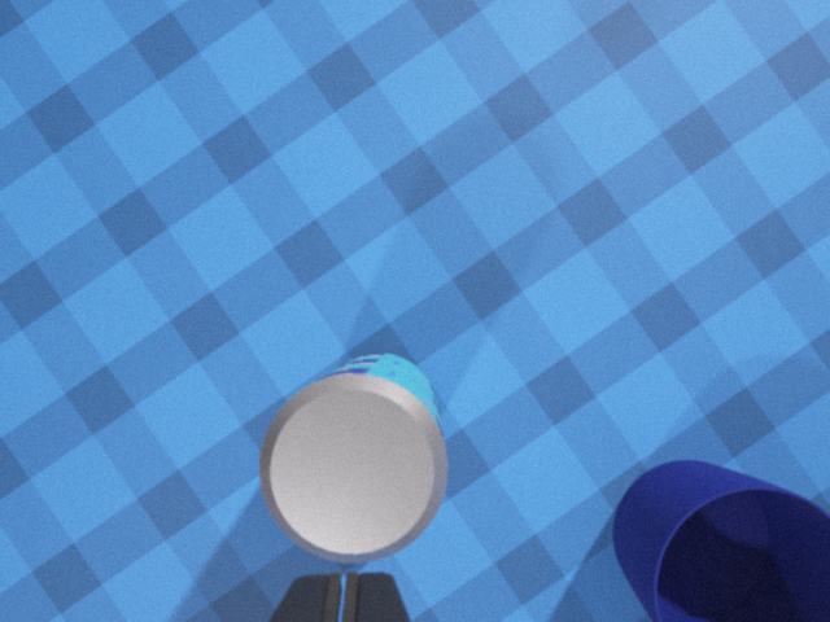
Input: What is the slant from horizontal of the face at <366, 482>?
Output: 0 deg
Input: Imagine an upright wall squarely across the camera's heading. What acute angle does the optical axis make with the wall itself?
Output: 1 deg
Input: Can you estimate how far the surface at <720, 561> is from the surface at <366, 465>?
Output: 0.211 m
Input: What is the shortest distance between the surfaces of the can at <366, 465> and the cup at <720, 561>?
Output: 0.090 m
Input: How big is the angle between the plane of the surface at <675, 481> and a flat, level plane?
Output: 87 deg
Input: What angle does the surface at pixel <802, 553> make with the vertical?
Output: 3 deg
